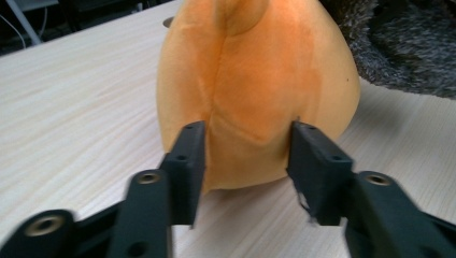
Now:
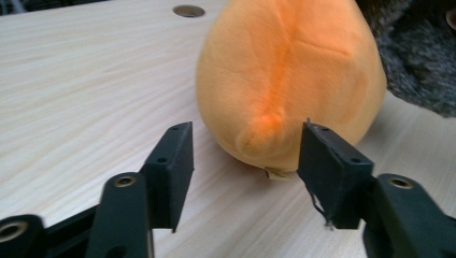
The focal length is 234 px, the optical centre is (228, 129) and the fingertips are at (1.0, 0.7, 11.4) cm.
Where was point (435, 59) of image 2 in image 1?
[425, 46]
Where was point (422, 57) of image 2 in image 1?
[411, 46]
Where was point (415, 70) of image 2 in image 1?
[406, 60]
